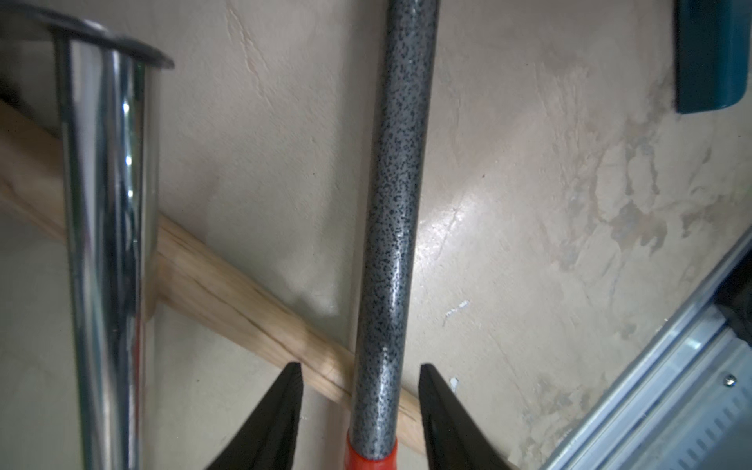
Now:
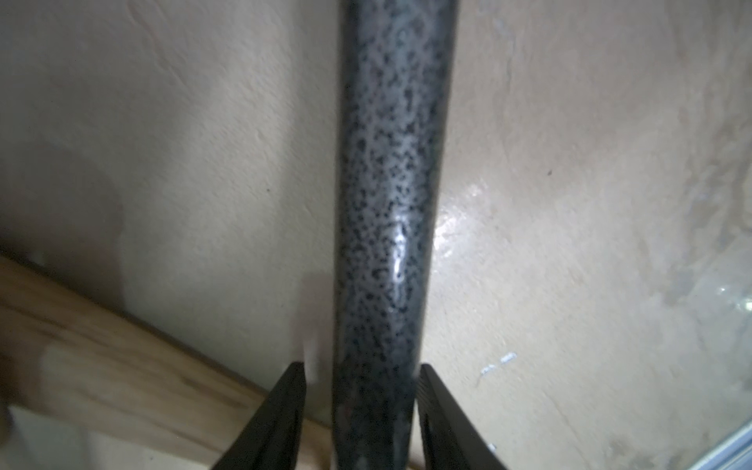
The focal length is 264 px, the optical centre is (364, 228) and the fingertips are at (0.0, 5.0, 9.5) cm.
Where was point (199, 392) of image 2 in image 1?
[264, 298]
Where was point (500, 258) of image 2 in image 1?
[456, 229]
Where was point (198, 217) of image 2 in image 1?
[267, 188]
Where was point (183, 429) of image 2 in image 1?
[255, 320]
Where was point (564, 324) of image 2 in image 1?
[499, 280]
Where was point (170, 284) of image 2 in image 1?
[240, 233]
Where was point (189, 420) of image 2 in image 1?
[259, 313]
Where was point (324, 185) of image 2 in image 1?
[348, 173]
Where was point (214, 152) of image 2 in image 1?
[284, 147]
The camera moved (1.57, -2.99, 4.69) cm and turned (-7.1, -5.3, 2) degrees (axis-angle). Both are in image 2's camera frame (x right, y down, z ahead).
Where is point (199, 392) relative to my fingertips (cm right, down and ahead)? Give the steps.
Same point in image 1: (264, 298)
Lens distortion: small
Corrected for the turn = (264, 298) rotated by (7.1, 5.3, -2) degrees = (295, 265)
Parallax in y = 265 - 392 = -127 px
Pixels from centre = 265 - 228 = 37 px
Depth = (focal length × move down - pixels from centre × move ahead) / parallax = (264 × (-2.99) - 37 × 4.69) / (-127) = (-789.36 - 173.53) / (-127) = -962.89 / (-127) = 7.6 cm
Right of the camera ≈ -4.7 cm
Down from the camera ≈ 4.4 cm
From the fingertips = (right, down, depth) - fingertips = (-4.7, 4.4, 7.6) - (0.0, 5.0, 9.5) = (-4.7, -0.6, -1.9) cm
Is that point where the fingertips would close? maybe
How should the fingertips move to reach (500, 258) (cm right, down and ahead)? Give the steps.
Same point in image 1: (456, 229)
Lens distortion: small
Corrected for the turn = (456, 229) rotated by (7.1, 5.3, -2) degrees = (485, 192)
Parallax in y = 192 - 258 = -66 px
Pixels from centre = 192 - 228 = -36 px
Depth = (focal length × move down - pixels from centre × move ahead) / parallax = (264 × (-2.99) - (-36) × 4.69) / (-66) = (-789.36 - (-168.84)) / (-66) = -620.52 / (-66) = 9.4 cm
Right of the camera = (x - centre x) × depth / focal length = (500 - 364) × 9.4 / 264 = 4.8 cm
Down from the camera = (y - centre y) × depth / focal length = (258 - 228) × 9.4 / 264 = 1.1 cm
From the fingertips = (right, down, depth) - fingertips = (4.8, 1.1, 9.4) - (0.0, 5.0, 9.5) = (4.8, -3.9, -0.1) cm
Is that point where the fingertips would close? no
